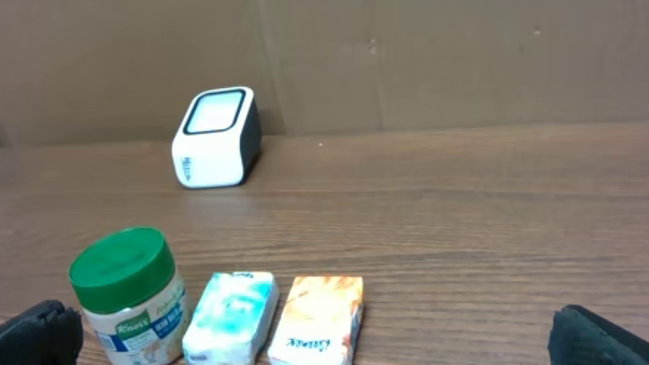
After a horizontal flip of the picture, which one should I tell a viewer is the rightmost, the jar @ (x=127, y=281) or the white-and-teal tissue pack? The jar
After swapping the positions of the white-and-teal tissue pack and the jar in an editor, which side of the jar is the white-and-teal tissue pack on, right or left? Left
After mirroring the image left-to-right, which would appear higher, the jar or the white-and-teal tissue pack? The jar
Reading the photo row by row from the bottom, which of the jar or the white-and-teal tissue pack would you reach first? The white-and-teal tissue pack
